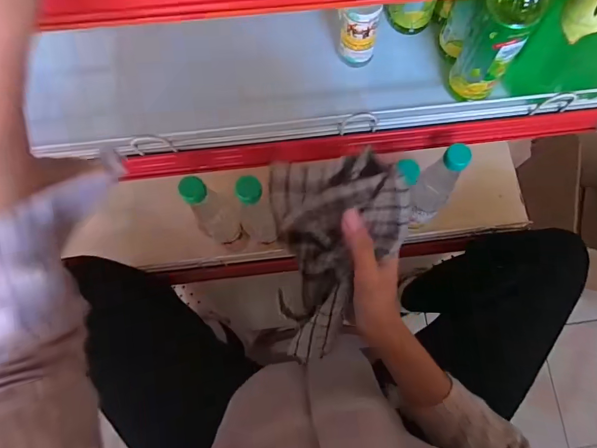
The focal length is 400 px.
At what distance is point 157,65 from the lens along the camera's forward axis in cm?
51.7

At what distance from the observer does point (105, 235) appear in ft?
2.319

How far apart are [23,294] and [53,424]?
77 millimetres

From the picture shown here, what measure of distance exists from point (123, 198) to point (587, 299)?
3.975 ft

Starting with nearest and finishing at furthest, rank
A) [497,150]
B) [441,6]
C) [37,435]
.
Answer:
[37,435], [441,6], [497,150]

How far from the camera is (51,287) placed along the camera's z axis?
255 millimetres

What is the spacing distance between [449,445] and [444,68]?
429 mm

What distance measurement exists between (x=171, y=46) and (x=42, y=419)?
1.442ft

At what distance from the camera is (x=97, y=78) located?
48.3 cm

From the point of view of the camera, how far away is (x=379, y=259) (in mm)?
311

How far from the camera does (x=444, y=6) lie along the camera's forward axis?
480 mm

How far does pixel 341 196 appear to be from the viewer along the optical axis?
29.5 cm

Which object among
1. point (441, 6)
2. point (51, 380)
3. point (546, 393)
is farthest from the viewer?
point (546, 393)

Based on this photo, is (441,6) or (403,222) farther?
(441,6)

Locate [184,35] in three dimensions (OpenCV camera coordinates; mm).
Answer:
(-146, -243, 520)

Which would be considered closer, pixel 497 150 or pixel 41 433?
pixel 41 433

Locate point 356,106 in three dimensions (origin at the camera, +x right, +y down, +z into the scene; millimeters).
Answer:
(85, -168, 565)

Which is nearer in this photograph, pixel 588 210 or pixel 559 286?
pixel 559 286

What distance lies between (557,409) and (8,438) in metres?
1.160

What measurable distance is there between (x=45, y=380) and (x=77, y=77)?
35.0cm

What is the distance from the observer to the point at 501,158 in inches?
28.02

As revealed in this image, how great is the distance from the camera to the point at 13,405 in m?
0.242

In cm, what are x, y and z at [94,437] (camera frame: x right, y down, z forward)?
(-13.5, 14.2, 27.7)
